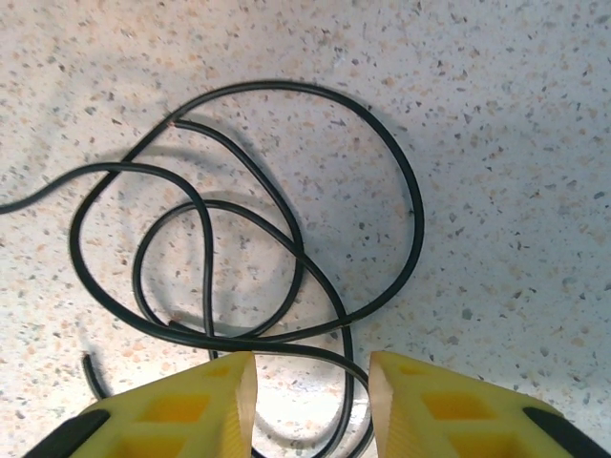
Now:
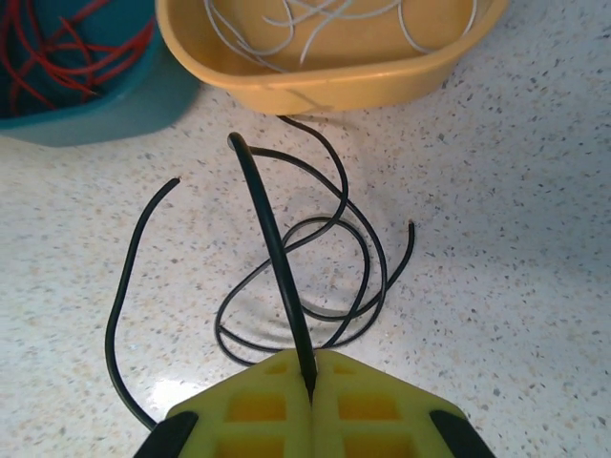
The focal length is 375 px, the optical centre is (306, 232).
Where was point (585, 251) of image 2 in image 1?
[569, 73]
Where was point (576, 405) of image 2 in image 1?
[584, 310]
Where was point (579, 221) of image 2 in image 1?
[553, 29]
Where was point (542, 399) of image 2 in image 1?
[535, 310]
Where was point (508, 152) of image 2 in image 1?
out of view
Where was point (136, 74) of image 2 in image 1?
out of view
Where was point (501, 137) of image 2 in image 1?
out of view
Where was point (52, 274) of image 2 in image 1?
out of view
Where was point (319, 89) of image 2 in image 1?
out of view
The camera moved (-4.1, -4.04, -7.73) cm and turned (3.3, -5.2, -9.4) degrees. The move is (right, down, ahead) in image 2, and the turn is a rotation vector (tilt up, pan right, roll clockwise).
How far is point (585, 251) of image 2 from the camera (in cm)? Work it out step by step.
Match in image 1: (569, 73)
Lens distortion: small
Corrected for the turn = (569, 73) rotated by (-3.3, 5.2, 9.4) degrees = (640, 137)
Shift in y = 137 - 251 = -114 px
Pixels from centre = 137 - 232 = -95 px
Depth = (focal length * move down - pixels from centre * move ahead) / shift = (375 * (-4.04) - (-95) * (-7.73)) / (-114) = (-1515 - 734.35) / (-114) = -2249.35 / (-114) = 19.7 cm
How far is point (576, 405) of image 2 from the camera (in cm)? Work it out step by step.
Match in image 1: (584, 310)
Lens distortion: small
Corrected for the turn = (584, 310) rotated by (-3.3, 5.2, 9.4) degrees = (626, 391)
Shift in x = 626 - 576 = 50 px
Pixels from centre = 626 - 306 = 320 px
Depth = (focal length * move right - pixels from centre * move ahead) / shift = (375 * (-4.1) - 320 * (-7.73)) / 50 = (-1537.5 - (-2473.6)) / 50 = 936.1 / 50 = 18.7 cm
